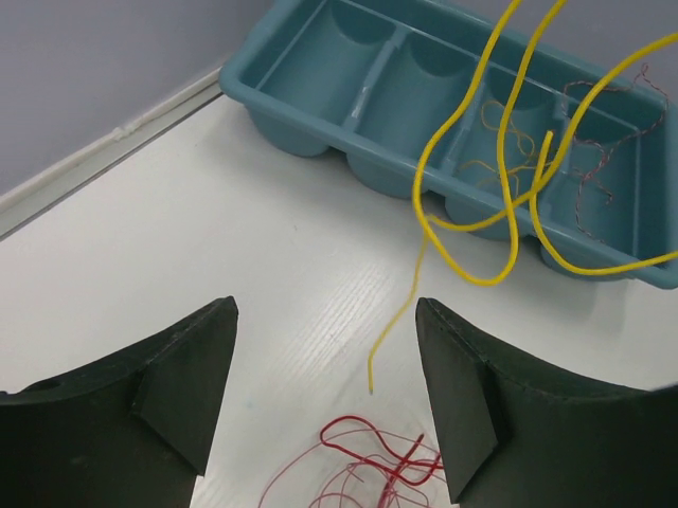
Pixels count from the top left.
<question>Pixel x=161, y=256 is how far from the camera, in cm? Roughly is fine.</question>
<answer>Maybe 42 cm.</answer>
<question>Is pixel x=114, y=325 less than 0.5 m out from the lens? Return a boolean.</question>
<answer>True</answer>
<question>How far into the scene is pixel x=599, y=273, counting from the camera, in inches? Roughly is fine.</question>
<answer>It's roughly 17 in from the lens.</answer>
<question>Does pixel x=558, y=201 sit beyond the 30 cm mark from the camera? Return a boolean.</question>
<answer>True</answer>
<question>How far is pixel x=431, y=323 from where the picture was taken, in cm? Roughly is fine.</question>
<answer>I'd say 12 cm.</answer>
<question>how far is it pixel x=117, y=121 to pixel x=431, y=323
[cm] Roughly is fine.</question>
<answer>The distance is about 49 cm.</answer>
